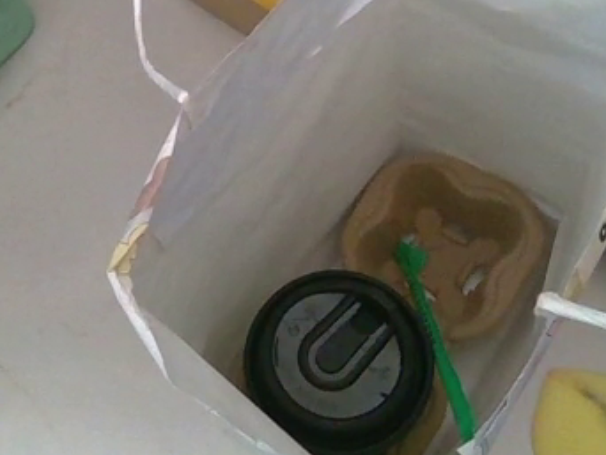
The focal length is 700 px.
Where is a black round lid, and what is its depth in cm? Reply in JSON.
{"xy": [339, 365], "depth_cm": 31.9}
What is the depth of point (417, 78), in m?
0.392
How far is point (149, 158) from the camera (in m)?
0.551
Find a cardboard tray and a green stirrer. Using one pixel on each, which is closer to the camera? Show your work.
Cardboard tray: at (472, 241), depth ≈ 45.2 cm
Green stirrer: at (440, 347), depth ≈ 33.4 cm
Depths: 33.4 < 45.2
Answer: green stirrer
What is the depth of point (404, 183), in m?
0.448
